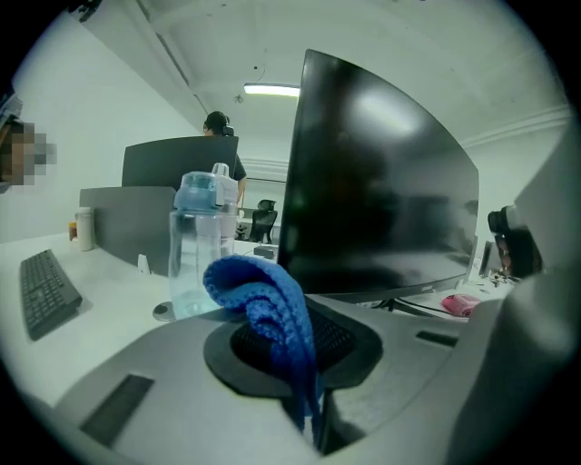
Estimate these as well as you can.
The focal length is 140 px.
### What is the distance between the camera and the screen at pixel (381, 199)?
roughly 6.2 inches

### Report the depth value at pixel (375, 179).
roughly 6.0 inches

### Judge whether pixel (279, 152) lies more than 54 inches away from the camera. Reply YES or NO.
YES

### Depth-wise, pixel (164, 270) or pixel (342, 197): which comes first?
pixel (342, 197)

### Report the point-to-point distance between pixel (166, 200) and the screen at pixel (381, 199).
roughly 17.5 inches

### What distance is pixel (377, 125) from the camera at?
roughly 5.6 inches

